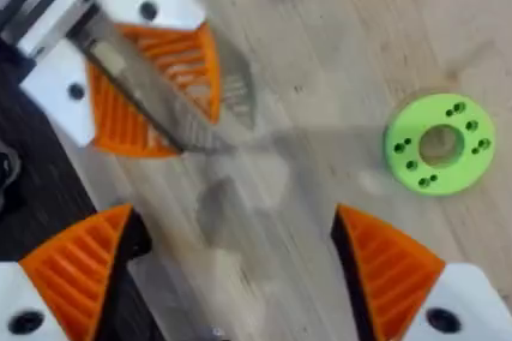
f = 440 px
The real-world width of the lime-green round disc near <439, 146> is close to 9 cm.
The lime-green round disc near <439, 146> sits 40 cm from the camera.
